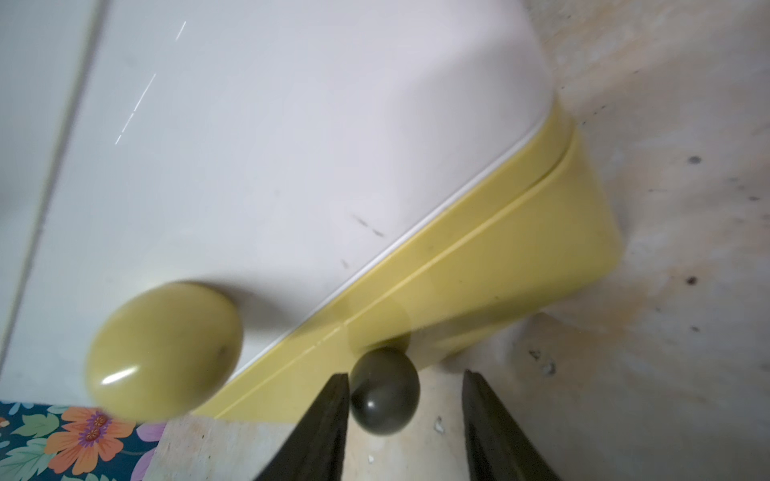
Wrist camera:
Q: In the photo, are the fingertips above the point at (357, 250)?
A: No
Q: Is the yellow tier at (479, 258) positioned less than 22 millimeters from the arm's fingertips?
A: No
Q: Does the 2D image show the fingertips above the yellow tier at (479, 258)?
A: No
